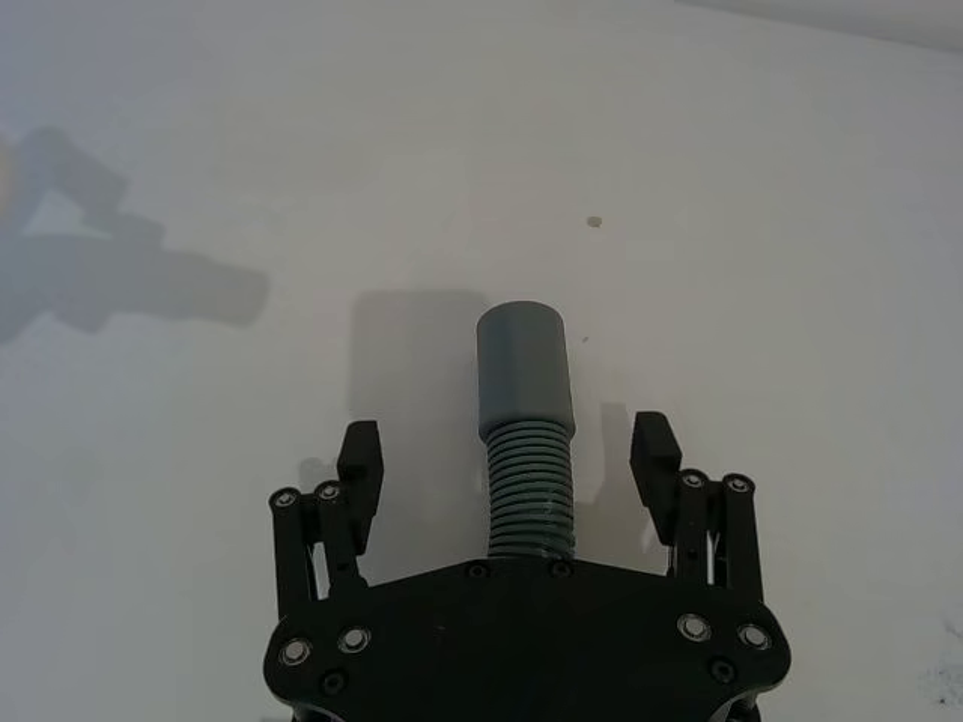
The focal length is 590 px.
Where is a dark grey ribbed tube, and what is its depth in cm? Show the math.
Location: (527, 421)
Edge pixels: (479, 430), (573, 428)
Size in pixels = √((573 − 479)² + (430 − 428)²) = 94 px
Real size ≈ 2.7 cm
Distance from the camera = focal length × real size / size in pixels = 590 × 2.7 / 94 = 16.9 cm
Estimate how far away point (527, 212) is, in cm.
23.3
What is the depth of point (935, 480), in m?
0.189
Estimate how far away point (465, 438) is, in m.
0.197
